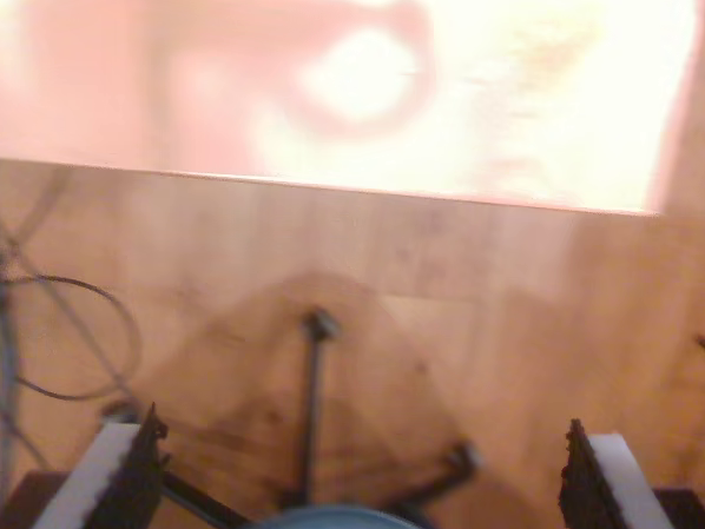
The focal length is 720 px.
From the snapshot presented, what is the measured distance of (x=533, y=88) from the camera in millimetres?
309

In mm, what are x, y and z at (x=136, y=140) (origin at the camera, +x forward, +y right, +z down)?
(320, -95, -55)

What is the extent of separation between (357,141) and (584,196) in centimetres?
10.7

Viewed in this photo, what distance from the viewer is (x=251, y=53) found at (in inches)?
12.01

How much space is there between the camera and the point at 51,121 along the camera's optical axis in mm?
316

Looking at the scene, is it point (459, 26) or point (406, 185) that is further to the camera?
point (406, 185)

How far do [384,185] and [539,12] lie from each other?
9.8 cm

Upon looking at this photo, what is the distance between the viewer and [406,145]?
0.321 meters

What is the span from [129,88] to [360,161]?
10.4 centimetres

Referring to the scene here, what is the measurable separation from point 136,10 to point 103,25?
16 mm

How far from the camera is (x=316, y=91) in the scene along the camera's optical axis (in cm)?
31.1

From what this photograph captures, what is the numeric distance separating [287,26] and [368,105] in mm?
47

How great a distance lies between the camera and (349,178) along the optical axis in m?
0.330

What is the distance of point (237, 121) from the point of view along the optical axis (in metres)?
0.317

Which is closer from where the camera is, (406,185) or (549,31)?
(549,31)

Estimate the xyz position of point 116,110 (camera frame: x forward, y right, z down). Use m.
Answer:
(0.315, -0.102, -0.067)

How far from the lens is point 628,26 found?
30.0 cm

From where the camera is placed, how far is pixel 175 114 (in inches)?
12.44

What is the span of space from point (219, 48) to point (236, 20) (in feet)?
0.045

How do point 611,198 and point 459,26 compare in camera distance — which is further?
point 611,198

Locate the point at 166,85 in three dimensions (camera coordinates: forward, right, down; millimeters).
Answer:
(311, -80, -77)
